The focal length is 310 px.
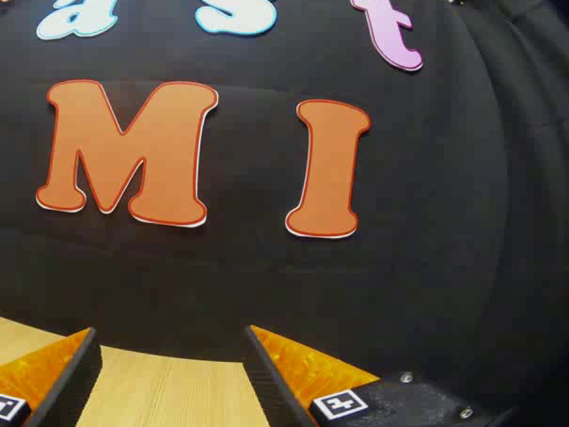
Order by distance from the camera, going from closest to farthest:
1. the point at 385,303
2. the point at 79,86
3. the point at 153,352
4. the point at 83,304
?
the point at 79,86 → the point at 83,304 → the point at 153,352 → the point at 385,303

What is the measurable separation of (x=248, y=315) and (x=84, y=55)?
2.476 ft

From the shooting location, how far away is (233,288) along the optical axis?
59.0cm

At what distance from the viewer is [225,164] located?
0.551 meters

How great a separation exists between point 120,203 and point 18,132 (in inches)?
12.62

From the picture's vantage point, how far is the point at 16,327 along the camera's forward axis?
1.590ft

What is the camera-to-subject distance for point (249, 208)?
57.0cm

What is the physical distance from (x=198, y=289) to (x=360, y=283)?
0.354 m

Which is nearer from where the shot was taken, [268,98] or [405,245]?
[268,98]

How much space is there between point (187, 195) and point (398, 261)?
502 mm

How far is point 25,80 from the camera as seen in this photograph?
43.5 centimetres

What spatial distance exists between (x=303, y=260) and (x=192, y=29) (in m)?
0.604

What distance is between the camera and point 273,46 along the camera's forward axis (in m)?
0.561

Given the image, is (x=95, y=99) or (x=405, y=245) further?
(x=405, y=245)

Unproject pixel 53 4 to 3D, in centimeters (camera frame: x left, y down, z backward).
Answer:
(54.2, -66.1, -43.7)

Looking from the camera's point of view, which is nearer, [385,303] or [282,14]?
[282,14]

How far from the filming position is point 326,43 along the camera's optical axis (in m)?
0.589

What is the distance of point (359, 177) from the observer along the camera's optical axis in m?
0.621

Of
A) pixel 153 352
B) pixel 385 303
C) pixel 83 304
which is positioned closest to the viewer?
pixel 83 304

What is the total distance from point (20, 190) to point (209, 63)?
0.522 m

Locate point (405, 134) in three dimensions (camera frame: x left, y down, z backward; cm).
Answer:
(-29.9, -19.3, -64.4)

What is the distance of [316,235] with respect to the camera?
60.9 cm

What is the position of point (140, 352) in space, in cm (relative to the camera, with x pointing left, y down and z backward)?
(30.6, 38.5, -58.8)
